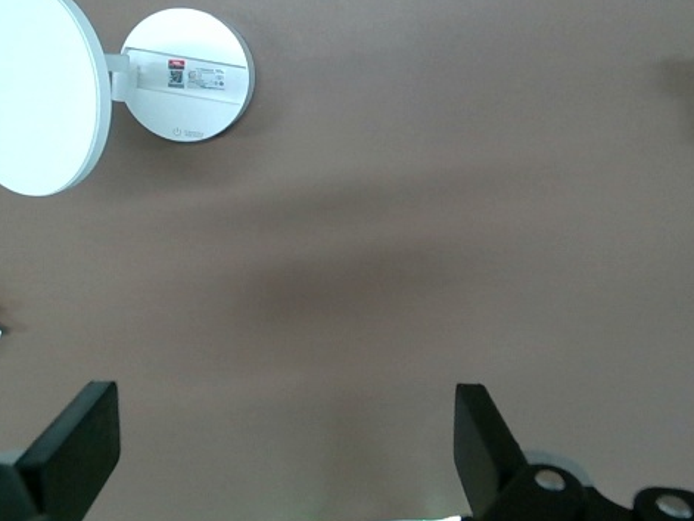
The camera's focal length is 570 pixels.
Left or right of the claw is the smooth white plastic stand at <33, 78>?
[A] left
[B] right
[A] left

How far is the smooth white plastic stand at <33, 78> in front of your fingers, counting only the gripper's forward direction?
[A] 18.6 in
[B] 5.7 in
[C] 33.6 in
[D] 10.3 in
[B] 5.7 in

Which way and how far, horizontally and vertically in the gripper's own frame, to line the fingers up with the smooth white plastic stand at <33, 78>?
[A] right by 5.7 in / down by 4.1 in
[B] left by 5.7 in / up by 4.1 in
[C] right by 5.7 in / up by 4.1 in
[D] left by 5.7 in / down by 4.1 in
[B] left by 5.7 in / up by 4.1 in

